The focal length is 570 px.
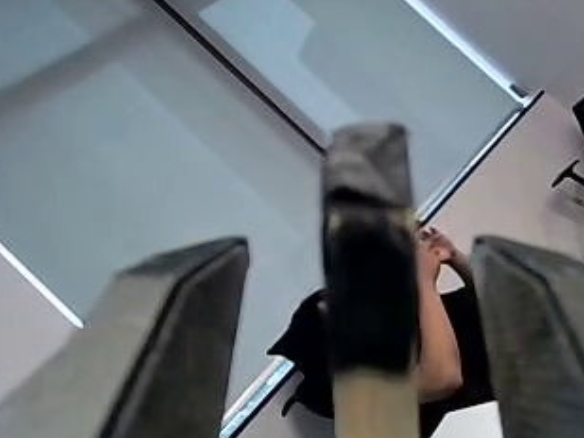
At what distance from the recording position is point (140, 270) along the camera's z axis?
80 mm

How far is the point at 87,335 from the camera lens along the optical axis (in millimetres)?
66

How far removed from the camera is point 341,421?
10.3 centimetres

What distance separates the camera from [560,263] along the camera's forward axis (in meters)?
0.07

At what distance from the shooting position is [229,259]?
0.290 ft

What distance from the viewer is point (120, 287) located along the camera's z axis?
0.07 meters
